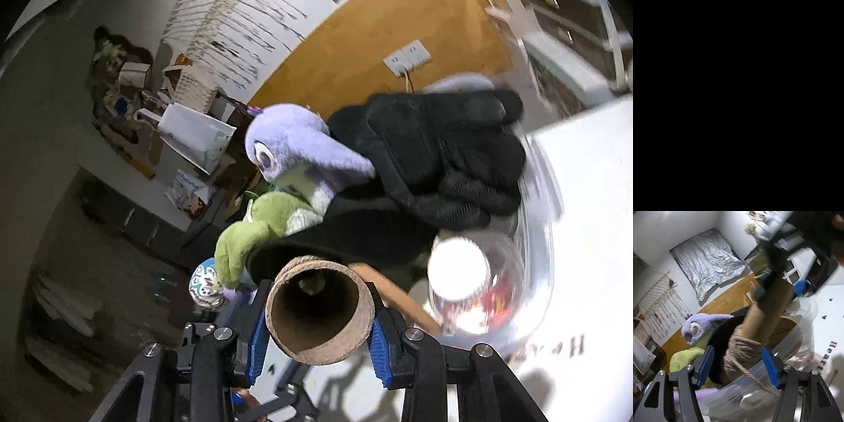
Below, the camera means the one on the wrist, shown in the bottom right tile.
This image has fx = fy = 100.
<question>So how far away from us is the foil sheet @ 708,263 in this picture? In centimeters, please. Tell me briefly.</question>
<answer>The distance from the camera to the foil sheet @ 708,263 is 99.0 cm.</answer>
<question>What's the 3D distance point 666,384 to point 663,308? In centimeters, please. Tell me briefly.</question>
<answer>Taking depth into account, point 666,384 and point 663,308 are 108.1 cm apart.</answer>
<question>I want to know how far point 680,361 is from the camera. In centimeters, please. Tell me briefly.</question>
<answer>Measured from the camera, point 680,361 is 14.6 cm away.</answer>
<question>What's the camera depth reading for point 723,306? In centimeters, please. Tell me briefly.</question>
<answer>Point 723,306 is at a depth of 102.7 cm.</answer>
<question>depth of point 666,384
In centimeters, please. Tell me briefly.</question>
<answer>The depth of point 666,384 is 4.7 cm.</answer>
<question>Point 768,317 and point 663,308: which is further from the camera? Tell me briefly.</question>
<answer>Looking at point 768,317 and point 663,308, the one further back is point 663,308.</answer>
